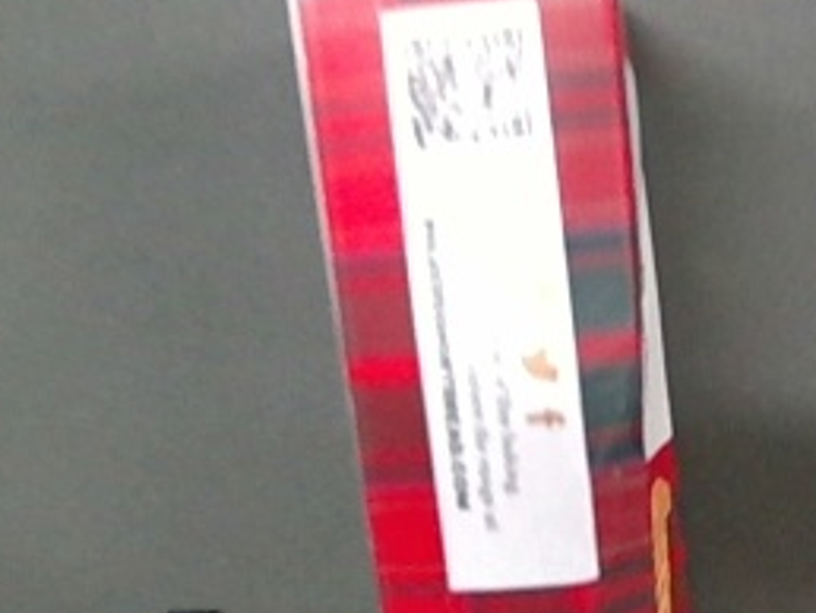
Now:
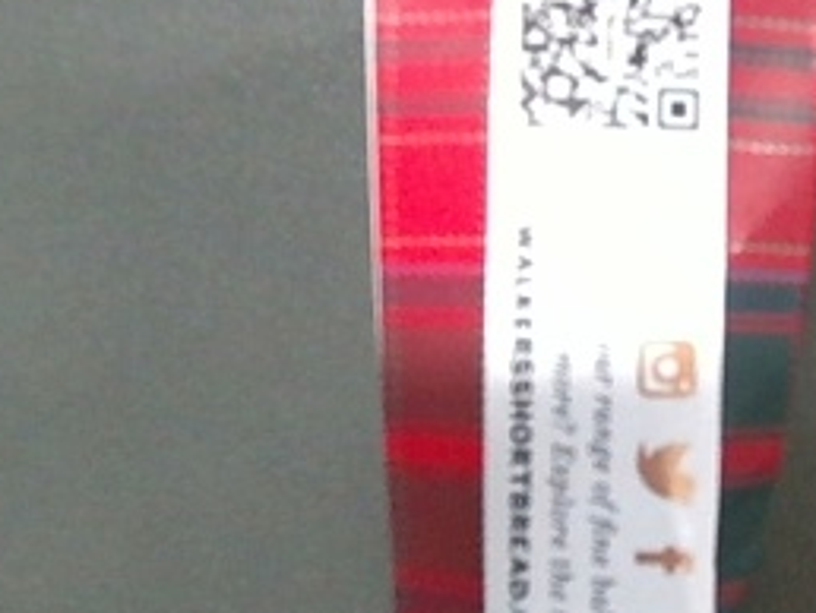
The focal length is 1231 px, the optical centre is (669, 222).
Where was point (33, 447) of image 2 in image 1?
[128, 347]
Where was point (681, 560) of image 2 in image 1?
moved
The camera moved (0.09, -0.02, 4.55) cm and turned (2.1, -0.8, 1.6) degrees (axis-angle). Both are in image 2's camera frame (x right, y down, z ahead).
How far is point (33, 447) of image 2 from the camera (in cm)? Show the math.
Match in image 1: (128, 347)
Lens distortion: small
With the camera's turn undone = (128, 347) rotated by (-2.1, 0.8, -1.6) degrees = (150, 407)
Parallax in x = 150 − 33 = 117 px
Pixels from centre = 150 − 669 = -519 px
Depth = (focal length × move right − pixels from centre × move ahead) / parallax = (1231 × 0.09 − (-519) × 4.55) / 117 = (110.79 − (-2361.45)) / 117 = 2472.24 / 117 = 21.1 cm
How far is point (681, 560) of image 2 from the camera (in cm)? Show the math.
Match in image 1: it moved, so can't triangulate
Depth by eye ≈ 9.7 cm
